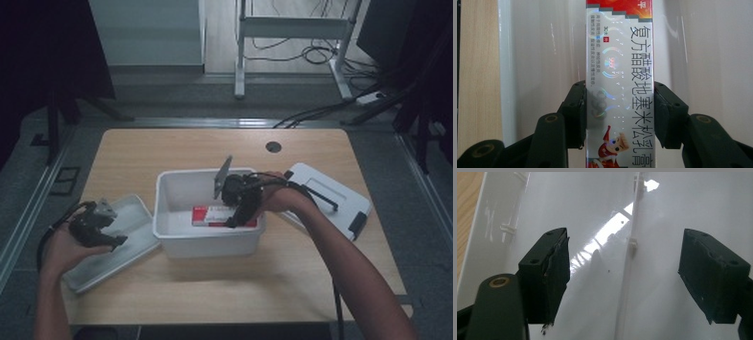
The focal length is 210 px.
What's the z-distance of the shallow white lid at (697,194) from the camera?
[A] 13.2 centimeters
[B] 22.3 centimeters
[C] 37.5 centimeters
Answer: A
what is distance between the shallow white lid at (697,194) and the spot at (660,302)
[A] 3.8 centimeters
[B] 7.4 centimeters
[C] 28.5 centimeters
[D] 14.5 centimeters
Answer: B
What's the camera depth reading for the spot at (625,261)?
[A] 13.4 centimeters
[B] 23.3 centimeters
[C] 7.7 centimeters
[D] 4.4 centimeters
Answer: A
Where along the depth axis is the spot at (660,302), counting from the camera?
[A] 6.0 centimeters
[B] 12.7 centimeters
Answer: B
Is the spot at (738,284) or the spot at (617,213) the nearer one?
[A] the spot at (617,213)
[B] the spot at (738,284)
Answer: B
